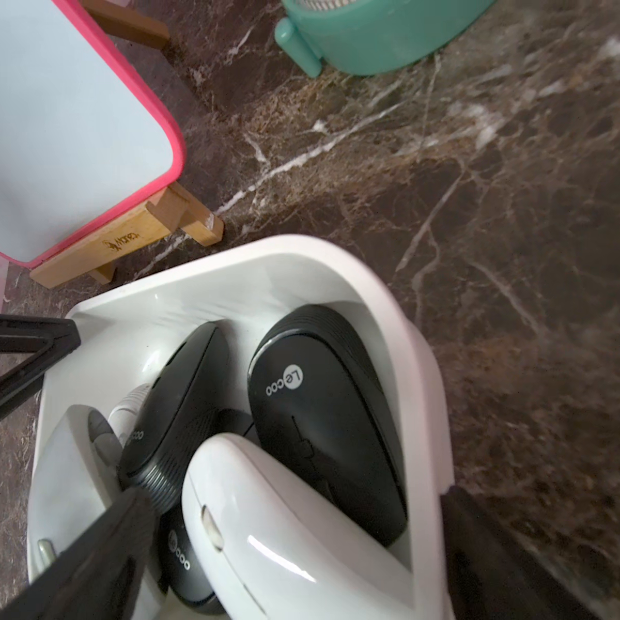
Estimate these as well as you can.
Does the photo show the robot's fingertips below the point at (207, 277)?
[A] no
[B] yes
[B]
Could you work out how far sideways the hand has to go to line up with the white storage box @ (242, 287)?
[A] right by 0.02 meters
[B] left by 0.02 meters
[B]
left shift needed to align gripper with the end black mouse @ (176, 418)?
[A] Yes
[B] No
[A]
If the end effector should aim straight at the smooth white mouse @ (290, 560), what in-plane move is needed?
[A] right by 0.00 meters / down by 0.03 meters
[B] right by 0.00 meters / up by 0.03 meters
[A]
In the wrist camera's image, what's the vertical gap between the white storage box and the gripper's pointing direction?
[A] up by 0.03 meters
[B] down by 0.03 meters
[A]
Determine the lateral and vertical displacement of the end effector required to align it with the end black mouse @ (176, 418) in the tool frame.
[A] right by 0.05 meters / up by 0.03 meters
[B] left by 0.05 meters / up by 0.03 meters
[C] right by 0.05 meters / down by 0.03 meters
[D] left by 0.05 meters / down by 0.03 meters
[D]
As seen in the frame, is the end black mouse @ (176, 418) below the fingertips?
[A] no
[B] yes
[A]
